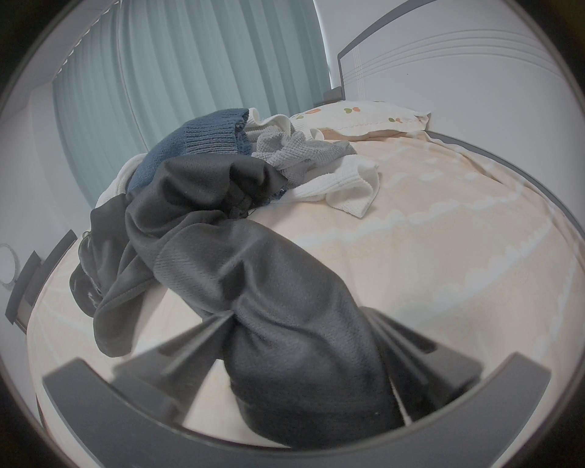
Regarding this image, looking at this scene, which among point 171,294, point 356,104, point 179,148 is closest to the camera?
point 171,294

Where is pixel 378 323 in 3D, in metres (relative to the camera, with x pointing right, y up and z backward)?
(0.042, -0.044, -0.066)

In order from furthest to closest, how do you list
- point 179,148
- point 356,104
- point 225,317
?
point 356,104
point 179,148
point 225,317

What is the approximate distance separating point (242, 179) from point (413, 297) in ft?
0.511

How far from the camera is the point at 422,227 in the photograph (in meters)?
0.112

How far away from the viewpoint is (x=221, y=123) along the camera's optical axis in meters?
0.149

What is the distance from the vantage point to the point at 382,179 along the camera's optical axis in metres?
0.183

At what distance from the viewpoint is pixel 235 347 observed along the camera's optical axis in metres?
0.070

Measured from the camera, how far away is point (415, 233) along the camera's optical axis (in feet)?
0.358

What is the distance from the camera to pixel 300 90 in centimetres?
98.5

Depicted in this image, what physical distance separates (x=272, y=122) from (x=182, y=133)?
11.6 cm

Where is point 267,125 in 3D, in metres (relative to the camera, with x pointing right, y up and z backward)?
(-0.030, 0.137, -0.174)

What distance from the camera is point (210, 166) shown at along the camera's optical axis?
0.106 meters

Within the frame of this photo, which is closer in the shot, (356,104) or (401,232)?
(401,232)

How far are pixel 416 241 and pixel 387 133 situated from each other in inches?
16.25

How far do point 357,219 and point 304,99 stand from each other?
1403 millimetres

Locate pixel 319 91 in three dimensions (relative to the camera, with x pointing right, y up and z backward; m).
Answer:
(0.227, 1.163, -1.006)

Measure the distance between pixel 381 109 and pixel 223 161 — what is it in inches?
19.64

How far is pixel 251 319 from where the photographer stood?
7.5 cm

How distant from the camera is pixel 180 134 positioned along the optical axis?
0.146m

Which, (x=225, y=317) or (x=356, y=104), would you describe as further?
(x=356, y=104)

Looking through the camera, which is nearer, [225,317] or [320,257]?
[225,317]

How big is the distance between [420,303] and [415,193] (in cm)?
13.4
